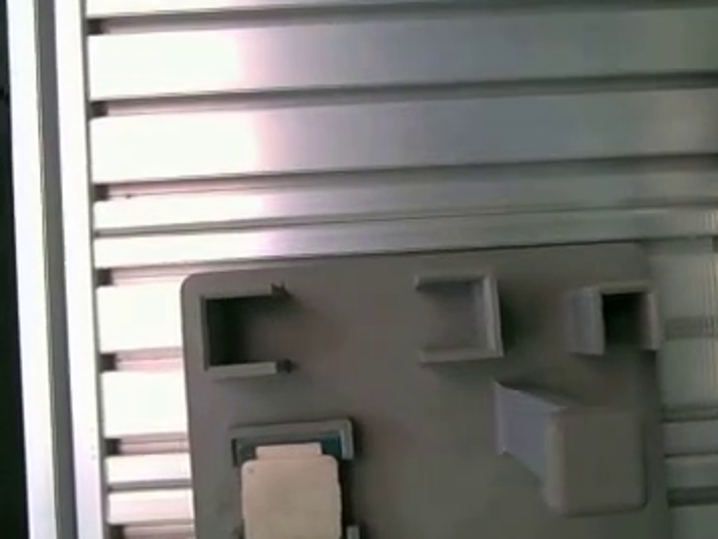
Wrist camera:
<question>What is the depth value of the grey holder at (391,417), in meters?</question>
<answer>Approximately 0.366 meters</answer>
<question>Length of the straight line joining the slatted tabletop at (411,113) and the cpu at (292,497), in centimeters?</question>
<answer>Approximately 18.6 centimeters</answer>
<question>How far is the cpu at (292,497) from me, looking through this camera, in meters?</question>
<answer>Approximately 0.348 meters</answer>
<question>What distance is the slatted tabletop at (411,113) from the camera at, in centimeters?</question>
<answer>Approximately 38.3 centimeters</answer>
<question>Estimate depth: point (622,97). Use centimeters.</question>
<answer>Approximately 38.1 centimeters</answer>
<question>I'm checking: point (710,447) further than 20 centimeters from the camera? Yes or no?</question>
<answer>Yes</answer>
